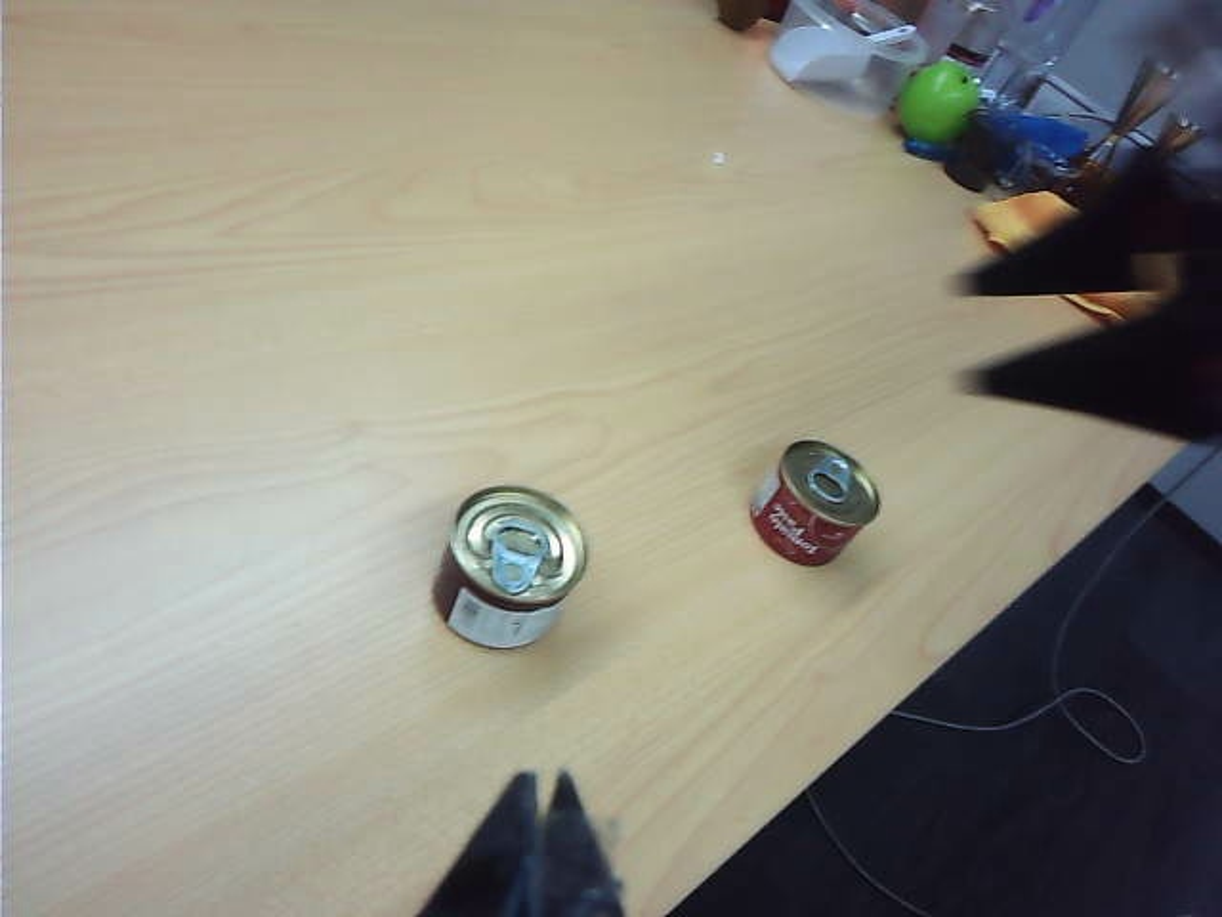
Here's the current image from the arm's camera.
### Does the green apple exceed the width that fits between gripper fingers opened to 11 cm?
No

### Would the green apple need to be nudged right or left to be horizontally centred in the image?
Left

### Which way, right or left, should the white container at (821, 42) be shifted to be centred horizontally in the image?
Left

